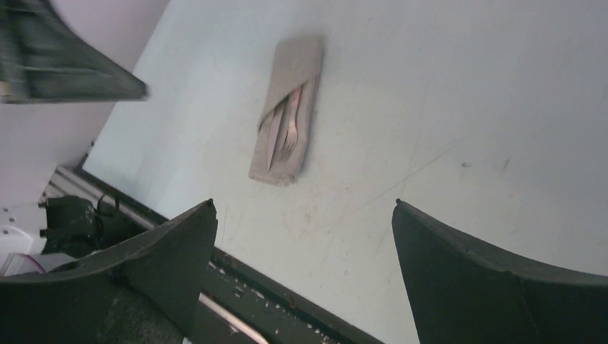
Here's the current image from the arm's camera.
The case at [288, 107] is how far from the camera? 0.510m.
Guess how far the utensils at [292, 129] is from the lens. 0.497m.
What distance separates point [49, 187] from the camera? 0.724m.
